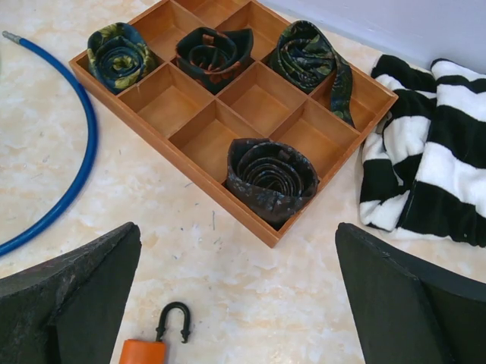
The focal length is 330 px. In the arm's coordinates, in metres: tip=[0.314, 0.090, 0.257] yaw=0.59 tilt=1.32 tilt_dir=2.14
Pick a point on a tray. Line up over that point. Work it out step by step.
Tray: at (187, 121)
Where the gripper would land: (225, 296)
Offset right in the picture ~ -0.053 m
Offset up in the picture ~ 0.194 m
Picture right, in the arm's axes = (cos(yaw), sin(yaw)) = (cos(0.59), sin(0.59)) = (0.831, 0.556)
Picture up, in the arm's axes = (-sin(yaw), cos(yaw)) = (-0.556, 0.831)
Move = offset right * picture right + offset up * picture up = -0.053 * (0.831, 0.556) + 0.194 * (-0.556, 0.831) = (-0.152, 0.132) m
Target = tip + move = (0.314, 0.090) + (-0.152, 0.132) = (0.162, 0.222) m
Distance to move = sqrt((-0.152)**2 + 0.132**2) = 0.201 m
Already lined up (within 0.02 m)? 0.201 >= 0.02, so no
